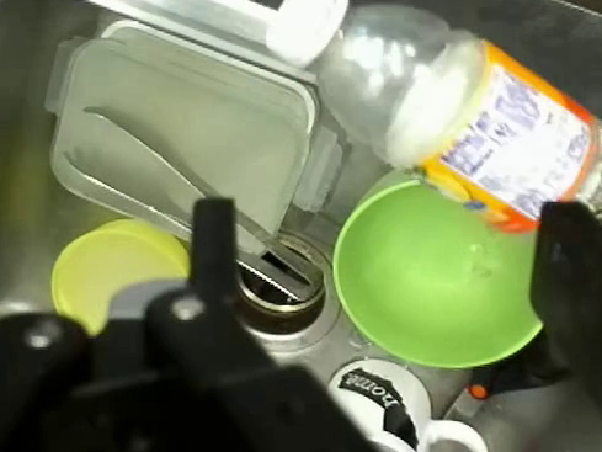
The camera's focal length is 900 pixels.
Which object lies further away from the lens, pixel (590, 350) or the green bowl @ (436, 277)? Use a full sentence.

Comparing pixel (590, 350) with the green bowl @ (436, 277), the object at greater depth is the green bowl @ (436, 277).

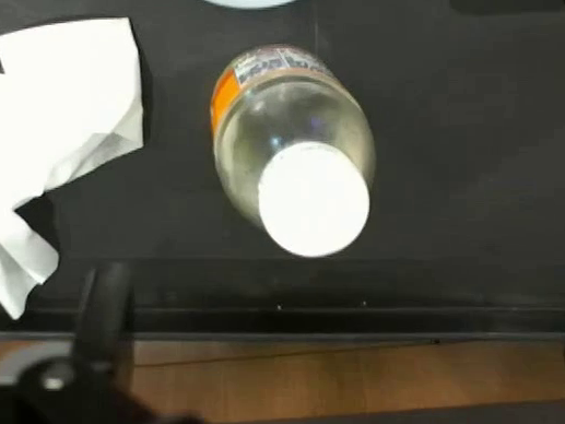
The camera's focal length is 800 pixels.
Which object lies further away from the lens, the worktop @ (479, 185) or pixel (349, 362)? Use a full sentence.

Comparing the worktop @ (479, 185) with pixel (349, 362), the object at greater depth is pixel (349, 362).

